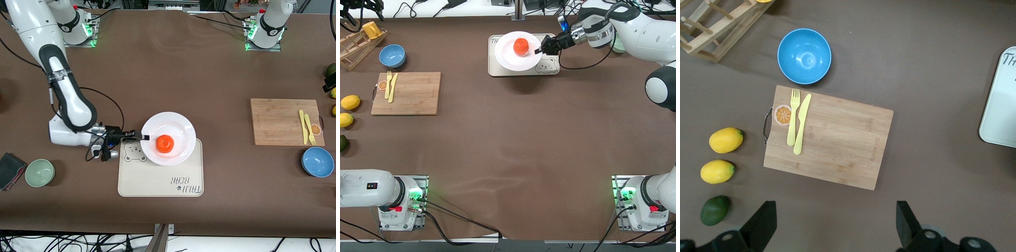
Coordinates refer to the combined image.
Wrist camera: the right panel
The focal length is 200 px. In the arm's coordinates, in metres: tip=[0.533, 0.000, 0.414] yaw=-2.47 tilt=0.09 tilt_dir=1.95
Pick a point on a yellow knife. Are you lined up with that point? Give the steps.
Yellow knife: pixel (801, 123)
Spot straight below the gripper: (849, 126)
Error right in the picture ≈ -0.131 m
Error up in the picture ≈ 0.010 m
Picture right, in the arm's axes = (cos(yaw), sin(yaw)) = (cos(-2.47), sin(-2.47)) = (-0.783, -0.622)
Picture up, in the arm's axes = (-sin(yaw), cos(yaw)) = (0.622, -0.783)
Move = error right × picture right + error up × picture up = -0.131 × (-0.783, -0.622) + 0.010 × (0.622, -0.783) = (0.109, 0.074) m
Target = tip + move = (0.533, 0.000) + (0.109, 0.074) = (0.642, 0.074) m
Length of the move = √(0.109² + 0.074²) = 0.132 m
Lined up (within 0.02 m)? 0.132 ≥ 0.02, so no
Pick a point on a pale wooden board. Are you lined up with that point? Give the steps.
Pale wooden board: pixel (837, 141)
Spot straight below the gripper: (849, 126)
Error right in the picture ≈ -0.034 m
Error up in the picture ≈ -0.044 m
Picture right, in the arm's axes = (cos(yaw), sin(yaw)) = (cos(-2.47), sin(-2.47)) = (-0.783, -0.622)
Picture up, in the arm's axes = (-sin(yaw), cos(yaw)) = (0.622, -0.783)
Move = error right × picture right + error up × picture up = -0.034 × (-0.783, -0.622) + (-0.044) × (0.622, -0.783) = (-0.001, 0.056) m
Target = tip + move = (0.533, 0.000) + (-0.001, 0.056) = (0.532, 0.056) m
Length of the move = √((-0.001)² + 0.056²) = 0.056 m
Lined up (within 0.02 m)? 0.056 ≥ 0.02, so no
